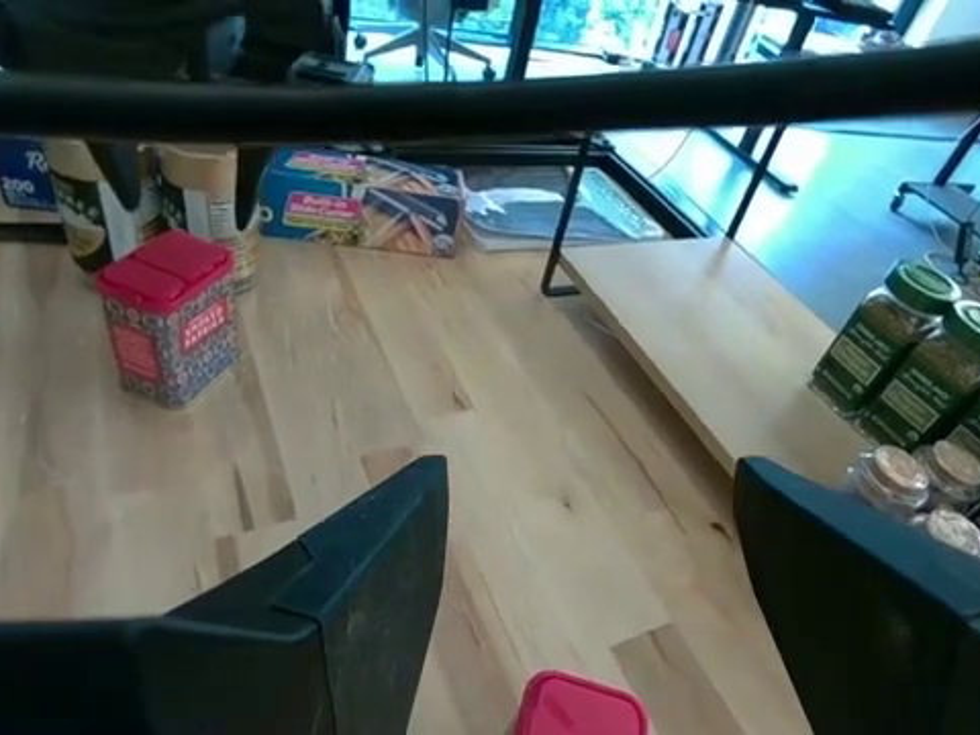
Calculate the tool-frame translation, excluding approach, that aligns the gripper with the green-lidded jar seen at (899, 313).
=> 0.226m right and 0.058m down
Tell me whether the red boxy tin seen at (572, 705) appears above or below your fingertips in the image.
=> below
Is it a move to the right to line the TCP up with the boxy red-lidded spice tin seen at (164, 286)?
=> no
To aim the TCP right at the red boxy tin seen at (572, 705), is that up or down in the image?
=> down
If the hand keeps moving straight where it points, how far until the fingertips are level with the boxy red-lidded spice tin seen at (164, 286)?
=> 0.251m
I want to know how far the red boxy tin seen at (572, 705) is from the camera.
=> 0.240m
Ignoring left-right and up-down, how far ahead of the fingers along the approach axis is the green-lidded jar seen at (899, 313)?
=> 0.317m
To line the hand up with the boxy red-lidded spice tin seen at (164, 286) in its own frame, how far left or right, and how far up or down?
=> 0.211m left and 0.026m down
